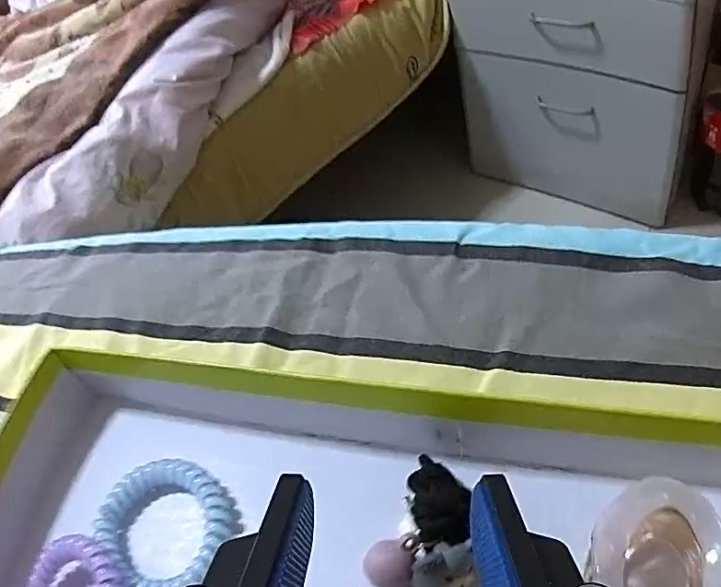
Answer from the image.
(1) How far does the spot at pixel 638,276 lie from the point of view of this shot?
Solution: 203 millimetres
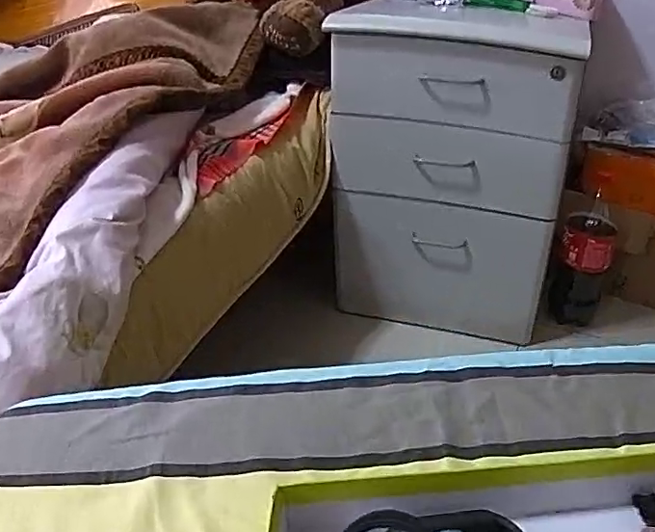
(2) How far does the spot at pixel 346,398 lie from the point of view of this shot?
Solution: 296 millimetres
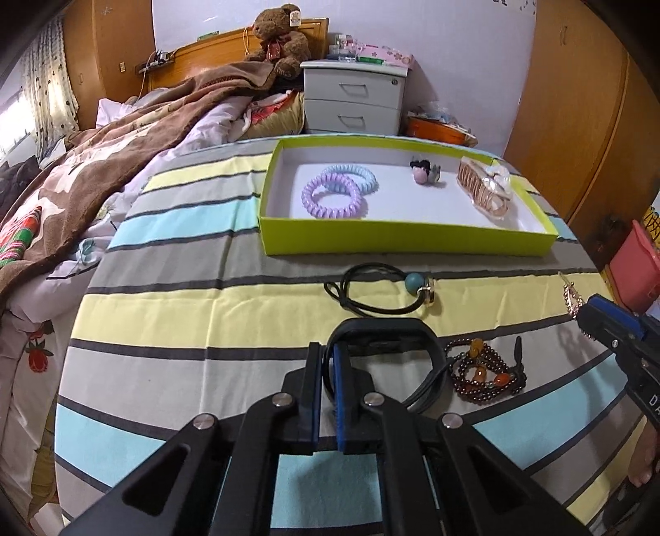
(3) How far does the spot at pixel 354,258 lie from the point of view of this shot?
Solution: 180 millimetres
